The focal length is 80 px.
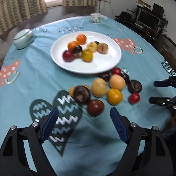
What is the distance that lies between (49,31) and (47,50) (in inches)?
9.54

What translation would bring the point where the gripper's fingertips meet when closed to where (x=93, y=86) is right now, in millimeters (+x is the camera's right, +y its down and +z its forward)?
(20, -35, 64)

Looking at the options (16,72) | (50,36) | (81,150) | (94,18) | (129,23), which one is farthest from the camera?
(129,23)

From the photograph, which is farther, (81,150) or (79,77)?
(79,77)

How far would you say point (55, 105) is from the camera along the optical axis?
0.195 m

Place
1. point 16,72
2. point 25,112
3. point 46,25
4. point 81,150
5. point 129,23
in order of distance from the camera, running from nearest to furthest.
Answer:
1. point 81,150
2. point 25,112
3. point 16,72
4. point 46,25
5. point 129,23

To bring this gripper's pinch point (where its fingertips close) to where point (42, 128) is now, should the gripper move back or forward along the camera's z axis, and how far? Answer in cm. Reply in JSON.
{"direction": "back", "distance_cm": 6.4}

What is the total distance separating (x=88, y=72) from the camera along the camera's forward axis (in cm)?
21.0

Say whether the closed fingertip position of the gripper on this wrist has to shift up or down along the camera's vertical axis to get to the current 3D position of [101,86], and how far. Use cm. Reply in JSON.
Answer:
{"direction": "up", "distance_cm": 3.6}

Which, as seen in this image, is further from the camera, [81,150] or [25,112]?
[25,112]

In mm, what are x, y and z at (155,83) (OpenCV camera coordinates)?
(203, -11, 189)

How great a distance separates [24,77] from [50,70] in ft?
0.336

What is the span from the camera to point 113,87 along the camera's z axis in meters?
0.206

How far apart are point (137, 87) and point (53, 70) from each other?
26.0cm

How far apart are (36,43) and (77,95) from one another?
384 millimetres

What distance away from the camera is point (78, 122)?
0.179 meters

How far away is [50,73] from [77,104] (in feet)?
0.436

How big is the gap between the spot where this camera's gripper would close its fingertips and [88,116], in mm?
67

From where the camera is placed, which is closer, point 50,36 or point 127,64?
point 127,64

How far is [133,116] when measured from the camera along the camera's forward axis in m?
0.190

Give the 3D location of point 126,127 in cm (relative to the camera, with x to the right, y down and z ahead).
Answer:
(4.0, 4.1, 7.3)

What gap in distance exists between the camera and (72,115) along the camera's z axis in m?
0.187

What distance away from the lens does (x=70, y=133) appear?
0.544ft

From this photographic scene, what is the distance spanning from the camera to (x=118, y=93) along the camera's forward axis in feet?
0.616

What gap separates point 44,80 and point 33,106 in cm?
8.4

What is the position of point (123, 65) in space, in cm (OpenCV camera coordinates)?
(13.0, -8.0, 27.6)

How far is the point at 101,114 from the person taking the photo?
7.50 inches
